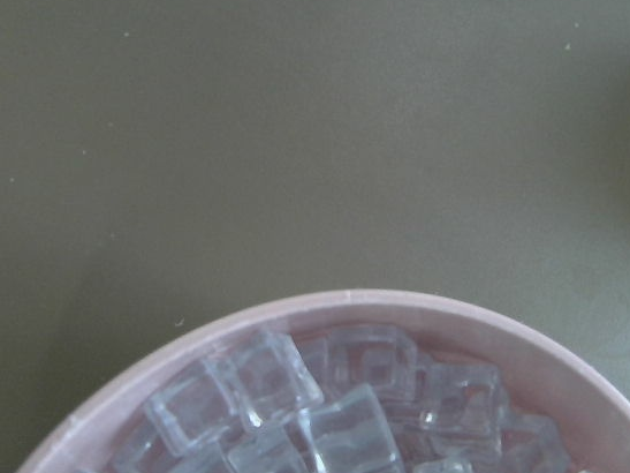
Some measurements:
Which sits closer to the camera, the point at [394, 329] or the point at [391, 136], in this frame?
point at [394, 329]

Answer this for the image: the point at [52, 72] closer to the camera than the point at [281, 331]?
no

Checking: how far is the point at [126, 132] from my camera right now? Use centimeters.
22.4

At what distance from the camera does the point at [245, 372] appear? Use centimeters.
16.1

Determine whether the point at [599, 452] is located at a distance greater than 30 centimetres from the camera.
no

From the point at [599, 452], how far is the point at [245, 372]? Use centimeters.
11.0

